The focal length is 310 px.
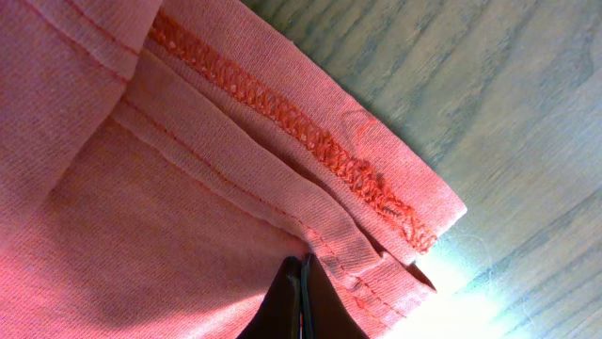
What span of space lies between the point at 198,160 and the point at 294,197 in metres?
0.030

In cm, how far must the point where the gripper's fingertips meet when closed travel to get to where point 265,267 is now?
1.1

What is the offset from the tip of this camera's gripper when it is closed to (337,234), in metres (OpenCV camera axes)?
(0.012, -0.014, 0.001)

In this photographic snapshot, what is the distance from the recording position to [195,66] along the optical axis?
3.11 inches

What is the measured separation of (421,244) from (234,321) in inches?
2.68

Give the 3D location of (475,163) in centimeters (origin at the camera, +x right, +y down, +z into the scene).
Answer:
(5.7, -0.2, 9.8)

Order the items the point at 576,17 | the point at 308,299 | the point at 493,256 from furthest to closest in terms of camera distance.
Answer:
1. the point at 493,256
2. the point at 576,17
3. the point at 308,299

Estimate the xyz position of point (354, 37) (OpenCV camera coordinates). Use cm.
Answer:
(1.5, -3.4, 8.0)

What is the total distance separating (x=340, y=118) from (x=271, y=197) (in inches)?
1.20

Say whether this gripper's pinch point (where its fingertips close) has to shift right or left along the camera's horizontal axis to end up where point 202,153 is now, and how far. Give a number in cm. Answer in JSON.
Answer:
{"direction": "left", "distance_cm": 2.6}

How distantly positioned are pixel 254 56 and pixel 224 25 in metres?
0.010

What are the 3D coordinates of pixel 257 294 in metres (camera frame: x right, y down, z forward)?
(-0.013, 0.040, 0.098)

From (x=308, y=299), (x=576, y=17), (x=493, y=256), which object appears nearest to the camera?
(x=308, y=299)

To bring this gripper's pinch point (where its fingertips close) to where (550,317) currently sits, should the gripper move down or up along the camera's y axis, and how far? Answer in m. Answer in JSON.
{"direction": "down", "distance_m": 0.029}

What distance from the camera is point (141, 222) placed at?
3.51 inches

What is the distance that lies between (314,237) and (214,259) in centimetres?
3.2

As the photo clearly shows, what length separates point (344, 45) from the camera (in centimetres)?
8.0

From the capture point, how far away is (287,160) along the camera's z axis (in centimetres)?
9.0

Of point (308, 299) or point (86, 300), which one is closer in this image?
point (308, 299)

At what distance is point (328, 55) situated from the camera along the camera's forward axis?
80 mm

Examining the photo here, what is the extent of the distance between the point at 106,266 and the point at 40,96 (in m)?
0.050

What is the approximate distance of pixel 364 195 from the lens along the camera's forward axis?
9.5cm

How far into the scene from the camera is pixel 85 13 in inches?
2.75

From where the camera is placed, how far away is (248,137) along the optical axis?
8.5cm

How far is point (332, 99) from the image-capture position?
3.31 inches

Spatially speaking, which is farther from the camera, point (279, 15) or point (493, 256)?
point (493, 256)

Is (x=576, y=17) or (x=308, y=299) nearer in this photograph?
(x=308, y=299)
